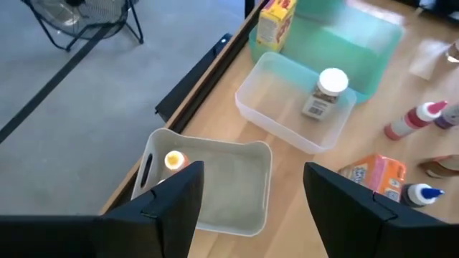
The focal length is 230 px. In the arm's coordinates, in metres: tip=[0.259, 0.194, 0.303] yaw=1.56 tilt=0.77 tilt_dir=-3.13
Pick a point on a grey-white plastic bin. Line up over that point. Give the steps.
Grey-white plastic bin: pixel (233, 213)
Going straight down, the gripper lands at: (241, 216)
Gap right in the image ≈ -0.014 m
Gap up in the image ≈ 0.004 m
Image right, in the arm's axes = (cos(yaw), sin(yaw)) = (cos(1.56), sin(1.56)) = (0.011, 1.000)
Image up, in the arm's axes = (-sin(yaw), cos(yaw)) = (-1.000, 0.011)
Move = gap right · image right + gap up · image up = -0.014 · (0.011, 1.000) + 0.004 · (-1.000, 0.011) = (-0.004, -0.014) m
New position = tip + move = (0.259, 0.194) + (-0.004, -0.014) = (0.255, 0.180) m
Length of the move = √((-0.004)² + (-0.014)²) = 0.015 m
Lined up to begin with (within 0.02 m)? 0.015 < 0.02, so yes
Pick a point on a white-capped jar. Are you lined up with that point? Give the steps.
White-capped jar: pixel (333, 81)
Going straight down, the gripper lands at: (241, 216)
Gap right in the image ≈ 0.145 m
Gap up in the image ≈ 0.193 m
Image right, in the arm's axes = (cos(yaw), sin(yaw)) = (cos(1.56), sin(1.56)) = (0.011, 1.000)
Image up, in the arm's axes = (-sin(yaw), cos(yaw)) = (-1.000, 0.011)
Move = gap right · image right + gap up · image up = 0.145 · (0.011, 1.000) + 0.193 · (-1.000, 0.011) = (-0.191, 0.147) m
New position = tip + move = (0.259, 0.194) + (-0.191, 0.147) = (0.068, 0.341) m
Length of the move = √((-0.191)² + 0.147²) = 0.241 m
Lined up (within 0.02 m)? 0.241 ≥ 0.02, so no
